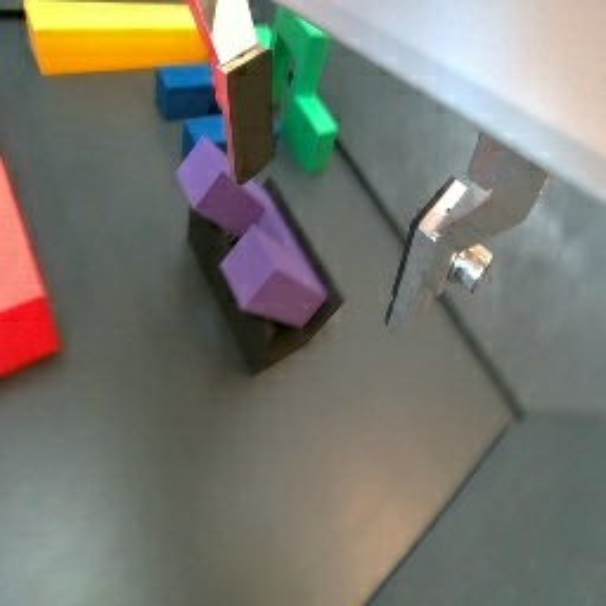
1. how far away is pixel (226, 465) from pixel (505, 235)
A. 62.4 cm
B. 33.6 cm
B
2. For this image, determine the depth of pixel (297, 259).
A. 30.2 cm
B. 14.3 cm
A
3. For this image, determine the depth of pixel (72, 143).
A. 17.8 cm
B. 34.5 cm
B
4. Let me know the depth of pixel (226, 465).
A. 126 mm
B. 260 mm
B
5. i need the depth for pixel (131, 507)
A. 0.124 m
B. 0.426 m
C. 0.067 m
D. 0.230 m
D
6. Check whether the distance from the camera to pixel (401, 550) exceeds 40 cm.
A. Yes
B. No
B
